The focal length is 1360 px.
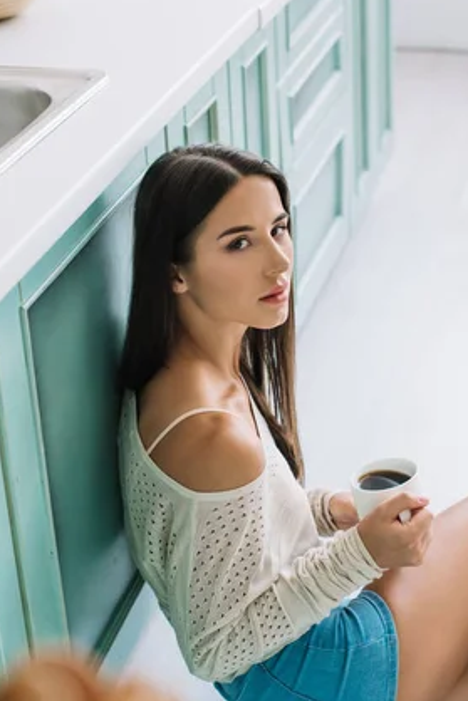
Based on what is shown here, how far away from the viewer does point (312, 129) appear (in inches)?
113

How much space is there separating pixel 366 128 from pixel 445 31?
73.4 inches

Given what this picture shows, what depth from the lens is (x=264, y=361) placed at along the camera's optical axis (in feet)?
6.10

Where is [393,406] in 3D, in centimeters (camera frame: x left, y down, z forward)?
(-32, 11, 272)

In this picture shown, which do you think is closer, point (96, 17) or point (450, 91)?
point (96, 17)

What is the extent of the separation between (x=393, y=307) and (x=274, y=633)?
1.67m

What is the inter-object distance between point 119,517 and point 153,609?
290 mm

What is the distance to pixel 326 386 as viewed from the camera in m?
2.80

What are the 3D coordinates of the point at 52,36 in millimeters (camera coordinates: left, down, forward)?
(272, -472, 2070)

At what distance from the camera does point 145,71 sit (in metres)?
1.87

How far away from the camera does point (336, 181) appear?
3211 mm

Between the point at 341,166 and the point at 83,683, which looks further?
the point at 341,166

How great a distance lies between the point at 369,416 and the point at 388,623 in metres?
1.02

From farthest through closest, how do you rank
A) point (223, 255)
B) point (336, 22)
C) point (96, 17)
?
1. point (336, 22)
2. point (96, 17)
3. point (223, 255)

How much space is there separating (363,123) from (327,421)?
1.08m

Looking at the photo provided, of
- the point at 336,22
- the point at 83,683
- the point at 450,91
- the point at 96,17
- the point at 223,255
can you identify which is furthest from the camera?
the point at 450,91

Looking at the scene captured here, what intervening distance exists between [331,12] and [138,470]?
161cm

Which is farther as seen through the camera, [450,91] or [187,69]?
[450,91]

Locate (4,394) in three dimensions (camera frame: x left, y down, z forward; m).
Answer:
(0.24, 0.05, 1.41)

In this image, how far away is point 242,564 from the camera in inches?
61.3

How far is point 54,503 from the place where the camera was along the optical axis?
1.60 m

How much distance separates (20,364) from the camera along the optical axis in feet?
4.73

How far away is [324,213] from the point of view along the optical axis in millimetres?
3116
